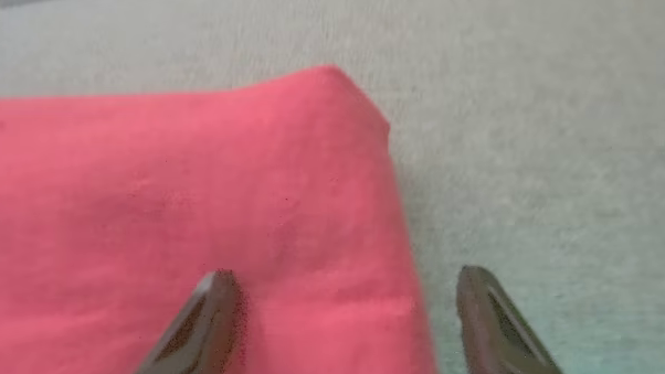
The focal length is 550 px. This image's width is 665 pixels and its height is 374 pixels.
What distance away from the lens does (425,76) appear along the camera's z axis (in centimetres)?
18.4

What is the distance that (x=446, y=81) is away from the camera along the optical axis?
7.12 inches

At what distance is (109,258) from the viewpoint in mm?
104

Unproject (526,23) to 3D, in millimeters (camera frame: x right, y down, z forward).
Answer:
(71, -59, 203)

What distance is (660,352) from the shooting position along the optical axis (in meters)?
0.11

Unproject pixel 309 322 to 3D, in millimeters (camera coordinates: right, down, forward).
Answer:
(-4, 25, 98)

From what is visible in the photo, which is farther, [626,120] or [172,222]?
[626,120]

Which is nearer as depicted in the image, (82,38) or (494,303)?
(494,303)

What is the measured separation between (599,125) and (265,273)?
10.8 centimetres

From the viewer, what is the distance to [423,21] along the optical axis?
0.704ft

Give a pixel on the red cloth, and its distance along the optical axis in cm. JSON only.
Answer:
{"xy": [17, 299], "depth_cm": 9.9}

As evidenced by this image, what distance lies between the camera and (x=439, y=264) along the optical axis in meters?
0.13

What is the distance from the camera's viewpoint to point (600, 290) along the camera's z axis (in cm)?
11.8

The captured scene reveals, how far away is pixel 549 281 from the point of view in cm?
12.1

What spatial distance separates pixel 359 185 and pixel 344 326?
0.03 meters

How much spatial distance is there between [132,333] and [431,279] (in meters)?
0.07

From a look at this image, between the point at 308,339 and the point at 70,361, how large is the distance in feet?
0.14

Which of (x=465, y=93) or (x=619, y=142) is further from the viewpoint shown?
(x=465, y=93)
